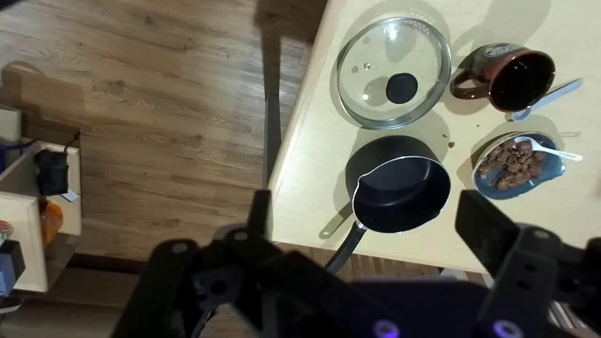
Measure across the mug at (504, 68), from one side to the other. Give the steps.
Real size ~ 10.3 cm
Edge pixels: (494, 106), (512, 44)
Apparent size = sqrt((512 - 494)**2 + (106 - 44)**2) = 65 px
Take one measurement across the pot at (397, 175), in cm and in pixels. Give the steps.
Real size ~ 20.0 cm
Edge pixels: (351, 156), (393, 232)
Apparent size = sqrt((393 - 351)**2 + (232 - 156)**2) = 87 px
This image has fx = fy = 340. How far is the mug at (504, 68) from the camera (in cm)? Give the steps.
Distance = focal length * real size / apparent size = 340 * 10.3 / 65 = 53.9 cm
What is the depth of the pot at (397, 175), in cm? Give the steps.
Distance = focal length * real size / apparent size = 340 * 20.0 / 87 = 78.2 cm
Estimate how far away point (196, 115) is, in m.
1.540
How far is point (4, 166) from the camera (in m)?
1.315
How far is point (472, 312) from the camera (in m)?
0.085
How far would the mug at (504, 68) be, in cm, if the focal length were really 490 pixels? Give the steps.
Distance = focal length * real size / apparent size = 490 * 10.3 / 65 = 77.6 cm
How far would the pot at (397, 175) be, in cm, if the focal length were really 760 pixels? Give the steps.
Distance = focal length * real size / apparent size = 760 * 20.0 / 87 = 174.7 cm
